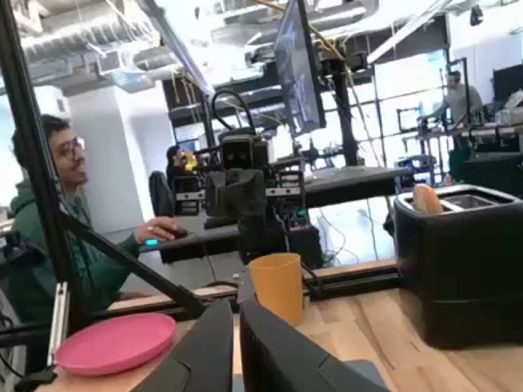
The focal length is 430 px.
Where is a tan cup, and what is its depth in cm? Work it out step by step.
Location: (275, 288)
Edges: (254, 289), (303, 289)
Apparent span = 303 − 254 = 49 px
Actual span ≈ 7.6 cm
Depth = focal length × actual span / apparent span = 430 × 7.6 / 49 = 66.7 cm
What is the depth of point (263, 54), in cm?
486.1
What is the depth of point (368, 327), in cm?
60.5
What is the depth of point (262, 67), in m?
4.885
